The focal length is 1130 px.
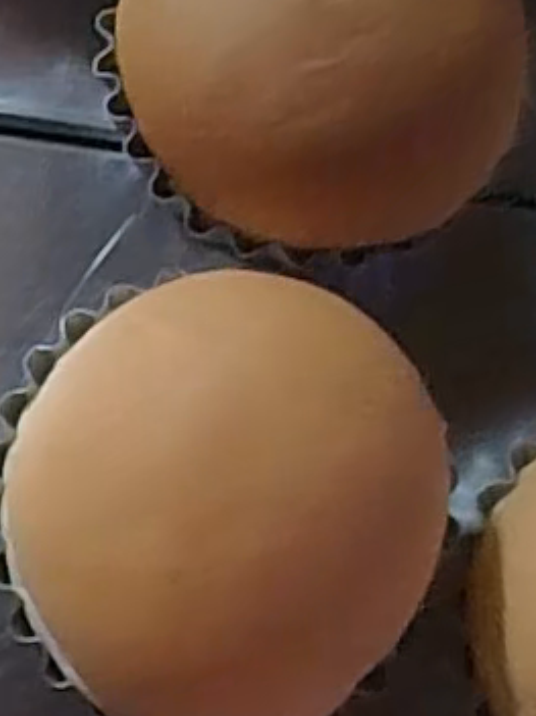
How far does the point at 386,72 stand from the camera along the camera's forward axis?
0.772 ft

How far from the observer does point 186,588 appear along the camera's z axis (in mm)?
207

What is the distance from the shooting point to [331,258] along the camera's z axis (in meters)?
0.257

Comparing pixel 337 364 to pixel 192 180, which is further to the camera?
pixel 192 180

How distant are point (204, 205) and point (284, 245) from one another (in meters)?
0.020

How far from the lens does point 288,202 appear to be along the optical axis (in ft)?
0.811

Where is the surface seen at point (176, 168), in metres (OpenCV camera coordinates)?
(-0.020, -0.042, 0.250)

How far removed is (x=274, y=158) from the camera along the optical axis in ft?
0.790

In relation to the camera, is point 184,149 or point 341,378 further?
point 184,149

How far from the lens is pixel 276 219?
0.818ft

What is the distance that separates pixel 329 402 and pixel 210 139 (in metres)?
0.069

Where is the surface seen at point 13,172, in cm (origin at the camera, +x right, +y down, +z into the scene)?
(-6.5, -4.8, 28.6)

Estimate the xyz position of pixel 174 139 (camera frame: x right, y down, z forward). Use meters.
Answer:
(-0.021, -0.048, 0.248)

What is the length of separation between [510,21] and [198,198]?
0.249ft

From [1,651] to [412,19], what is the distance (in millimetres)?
167

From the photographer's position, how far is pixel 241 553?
20.6cm

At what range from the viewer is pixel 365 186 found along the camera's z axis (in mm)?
245

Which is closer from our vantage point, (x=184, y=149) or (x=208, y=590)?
(x=208, y=590)

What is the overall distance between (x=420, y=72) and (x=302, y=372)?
7.1 cm

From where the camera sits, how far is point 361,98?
23.5cm

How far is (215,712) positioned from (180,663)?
0.014 m
